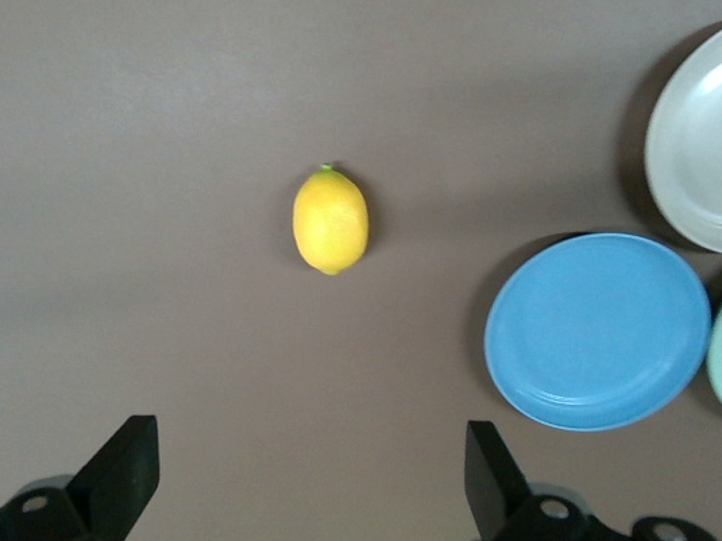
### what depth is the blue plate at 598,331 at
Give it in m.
0.488 metres

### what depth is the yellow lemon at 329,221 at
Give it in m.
0.417 metres

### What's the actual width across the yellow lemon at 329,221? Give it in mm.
63 millimetres

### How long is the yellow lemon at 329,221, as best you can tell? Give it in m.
0.090 metres

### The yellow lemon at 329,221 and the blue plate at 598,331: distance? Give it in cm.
27.8 centimetres

